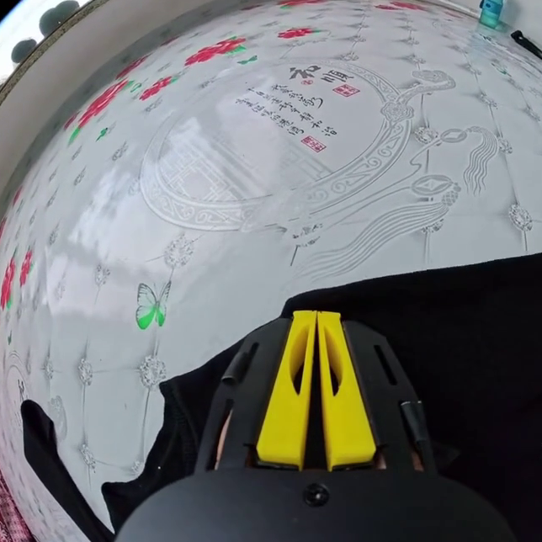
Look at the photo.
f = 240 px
The spot at pixel (321,267) vs the spot at pixel (362,415): is the first one farther from the camera? Yes or no?
=> Yes
The spot at pixel (471,192) is how far from the camera? [cm] A rough figure will do. Spell it out.
=> Seventeen centimetres
At what distance from the camera does the spot at pixel (405,124) appear? [cm] A rough figure will do. Spell it out.
=> Twenty-one centimetres
